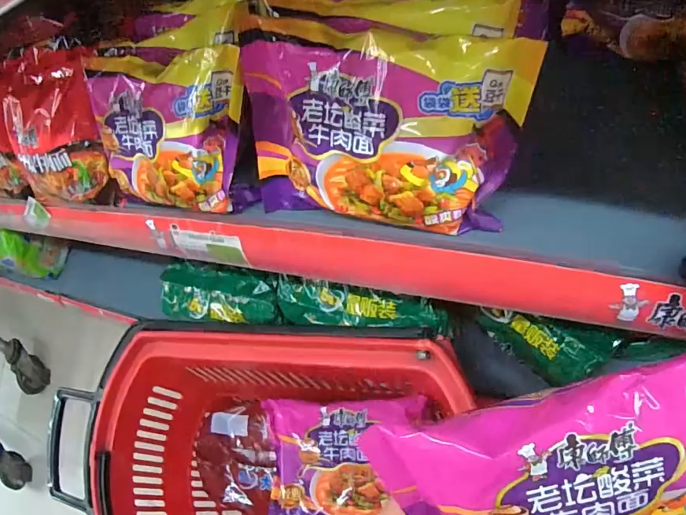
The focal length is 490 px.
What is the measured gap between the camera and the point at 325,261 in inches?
14.64

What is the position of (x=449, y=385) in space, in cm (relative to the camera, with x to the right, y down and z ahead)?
(9.6, 11.7, 42.6)

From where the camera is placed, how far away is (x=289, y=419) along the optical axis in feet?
1.65

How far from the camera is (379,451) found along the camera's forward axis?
0.21 metres

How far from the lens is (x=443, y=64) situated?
252mm

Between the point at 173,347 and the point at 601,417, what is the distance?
505 millimetres

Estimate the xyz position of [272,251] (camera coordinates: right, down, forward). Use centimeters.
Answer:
(-5.7, -0.5, 38.9)

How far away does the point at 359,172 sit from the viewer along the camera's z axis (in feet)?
1.02

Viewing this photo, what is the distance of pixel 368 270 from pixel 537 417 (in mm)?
198

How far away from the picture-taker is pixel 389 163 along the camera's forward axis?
297mm

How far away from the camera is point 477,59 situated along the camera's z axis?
9.65 inches

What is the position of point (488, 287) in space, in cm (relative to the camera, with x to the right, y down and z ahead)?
(10.3, 2.1, 33.2)

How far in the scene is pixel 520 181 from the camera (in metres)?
0.36

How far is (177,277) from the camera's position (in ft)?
2.01
